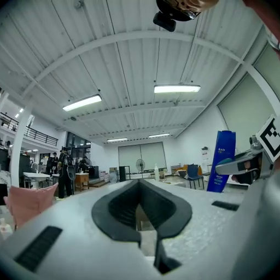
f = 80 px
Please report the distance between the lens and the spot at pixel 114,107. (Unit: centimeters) 245.9 centimeters
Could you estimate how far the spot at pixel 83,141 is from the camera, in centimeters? 636.5 centimeters
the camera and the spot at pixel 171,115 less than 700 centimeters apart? Yes
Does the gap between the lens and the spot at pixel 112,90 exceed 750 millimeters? Yes
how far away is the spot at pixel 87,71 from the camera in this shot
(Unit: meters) 1.200 meters
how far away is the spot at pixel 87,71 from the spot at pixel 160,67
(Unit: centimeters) 152.8 centimeters
